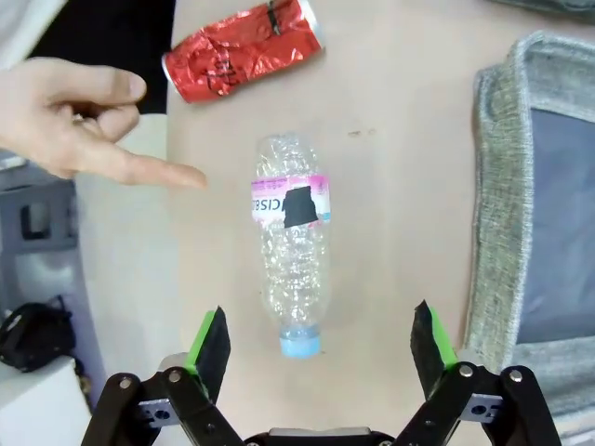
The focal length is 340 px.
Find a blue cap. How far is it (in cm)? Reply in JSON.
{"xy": [298, 347], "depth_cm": 24.9}
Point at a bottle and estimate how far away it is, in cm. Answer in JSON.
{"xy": [290, 188], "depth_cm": 22.7}
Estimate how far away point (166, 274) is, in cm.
134.5
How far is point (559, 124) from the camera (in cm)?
21.9
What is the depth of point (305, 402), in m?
0.304
